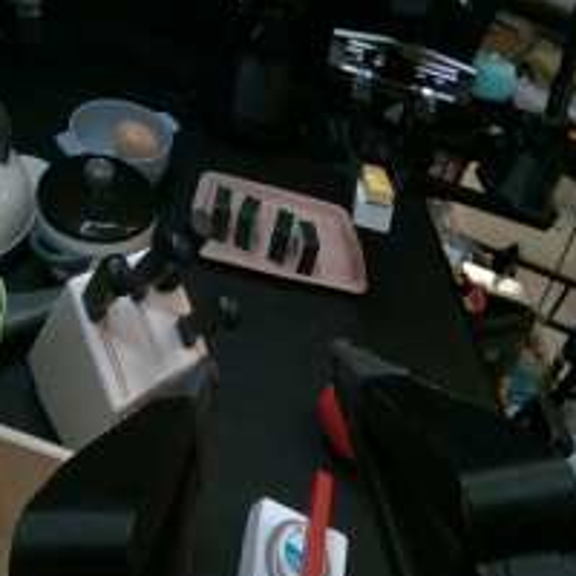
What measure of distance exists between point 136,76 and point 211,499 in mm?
589

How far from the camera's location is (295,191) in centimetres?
67.9

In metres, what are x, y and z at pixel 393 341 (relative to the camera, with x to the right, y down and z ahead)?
(0.124, 0.048, 0.543)

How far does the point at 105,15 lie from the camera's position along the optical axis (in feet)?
2.722

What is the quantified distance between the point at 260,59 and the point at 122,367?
52.2cm

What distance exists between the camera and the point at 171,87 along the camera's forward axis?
0.758 metres

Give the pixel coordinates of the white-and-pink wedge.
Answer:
[298,568]

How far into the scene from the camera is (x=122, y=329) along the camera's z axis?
0.261m

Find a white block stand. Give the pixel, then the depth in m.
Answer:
(110,355), 0.254 m

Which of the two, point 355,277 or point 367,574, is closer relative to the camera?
point 367,574

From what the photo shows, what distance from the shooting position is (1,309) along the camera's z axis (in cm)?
35.5

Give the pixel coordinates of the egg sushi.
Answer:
(375,194)

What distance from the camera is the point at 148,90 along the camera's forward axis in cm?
73.1

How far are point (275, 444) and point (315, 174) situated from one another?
1.334 ft

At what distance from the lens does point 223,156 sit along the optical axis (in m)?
0.678

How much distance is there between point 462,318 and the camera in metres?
0.611

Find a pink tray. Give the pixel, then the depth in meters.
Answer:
(280, 234), 0.547 meters

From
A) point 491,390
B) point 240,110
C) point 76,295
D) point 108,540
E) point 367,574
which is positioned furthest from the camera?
point 240,110

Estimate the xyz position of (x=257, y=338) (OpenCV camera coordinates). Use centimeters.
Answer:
(-3.3, 4.0, 48.0)

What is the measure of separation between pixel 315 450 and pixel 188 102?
51.5cm

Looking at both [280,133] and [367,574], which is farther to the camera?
[280,133]
